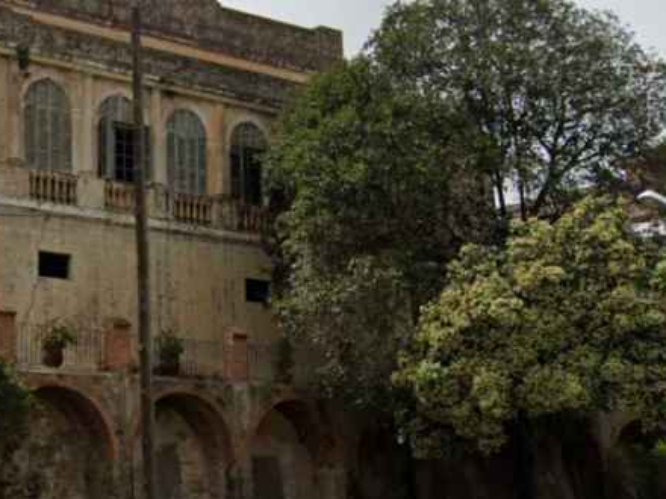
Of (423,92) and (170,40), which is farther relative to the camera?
(170,40)

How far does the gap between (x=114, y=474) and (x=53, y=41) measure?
1033 cm

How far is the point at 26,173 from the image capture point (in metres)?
34.9

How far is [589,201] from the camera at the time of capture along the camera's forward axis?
34.0 m

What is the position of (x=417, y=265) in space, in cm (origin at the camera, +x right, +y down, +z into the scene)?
(186, 35, 3529)

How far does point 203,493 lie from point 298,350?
4588 mm

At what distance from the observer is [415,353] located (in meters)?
33.8

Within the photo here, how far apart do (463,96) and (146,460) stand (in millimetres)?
18910

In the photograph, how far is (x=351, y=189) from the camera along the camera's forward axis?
35212 millimetres

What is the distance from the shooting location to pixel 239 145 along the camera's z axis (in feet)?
131

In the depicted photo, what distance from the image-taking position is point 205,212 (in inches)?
1517

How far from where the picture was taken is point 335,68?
124 ft

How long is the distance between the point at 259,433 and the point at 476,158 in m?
8.10

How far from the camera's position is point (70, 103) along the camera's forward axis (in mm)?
36286

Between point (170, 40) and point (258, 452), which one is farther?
point (170, 40)

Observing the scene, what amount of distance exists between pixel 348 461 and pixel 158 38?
42.7 feet

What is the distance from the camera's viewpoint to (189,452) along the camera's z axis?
35.4 metres

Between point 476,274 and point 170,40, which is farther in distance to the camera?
point 170,40

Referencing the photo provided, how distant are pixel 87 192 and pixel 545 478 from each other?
12.7 m

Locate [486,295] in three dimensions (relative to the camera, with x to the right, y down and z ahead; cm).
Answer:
(312, 94, 3243)

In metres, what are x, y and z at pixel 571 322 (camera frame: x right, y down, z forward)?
(4.84, 1.49, 32.51)
